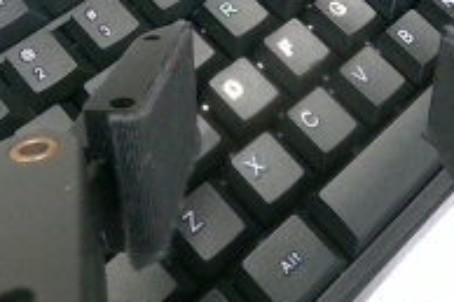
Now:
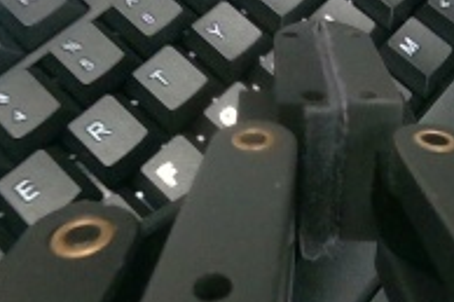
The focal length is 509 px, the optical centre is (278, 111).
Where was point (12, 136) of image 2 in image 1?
[159, 7]
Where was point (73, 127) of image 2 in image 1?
[208, 5]
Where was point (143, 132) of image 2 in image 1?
[265, 14]
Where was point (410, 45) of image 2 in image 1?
out of view
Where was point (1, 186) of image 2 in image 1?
hidden
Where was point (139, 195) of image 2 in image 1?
[259, 64]
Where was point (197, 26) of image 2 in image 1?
out of view
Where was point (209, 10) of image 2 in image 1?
out of view
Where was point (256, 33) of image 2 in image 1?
out of view
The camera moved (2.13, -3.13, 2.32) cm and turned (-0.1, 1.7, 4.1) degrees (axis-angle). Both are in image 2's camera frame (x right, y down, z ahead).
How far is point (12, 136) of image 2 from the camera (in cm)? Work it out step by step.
In image 1: (159, 7)
Lens distortion: small
With the camera's turn undone = (159, 7) rotated by (0.1, -1.7, -4.1) degrees = (136, 15)
Shift in x = 136 - 12 = 124 px
Pixels from centre = 136 - 278 = -142 px
Depth = (focal length × move right - pixels from centre × move ahead) / shift = (509 × 2.13 - (-142) × 2.32) / 124 = (1084.17 - (-329.44)) / 124 = 1413.61 / 124 = 11.4 cm
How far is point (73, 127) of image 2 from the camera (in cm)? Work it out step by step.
In image 1: (208, 5)
Lens distortion: small
With the camera's turn undone = (208, 5) rotated by (0.1, -1.7, -4.1) degrees = (185, 9)
Shift in y = 9 - 127 = -118 px
Pixels from centre = 9 - 111 = -102 px
Depth = (focal length × move down - pixels from centre × move ahead) / shift = (509 × (-3.13) - (-102) × 2.32) / (-118) = (-1593.17 - (-236.64)) / (-118) = -1356.53 / (-118) = 11.5 cm
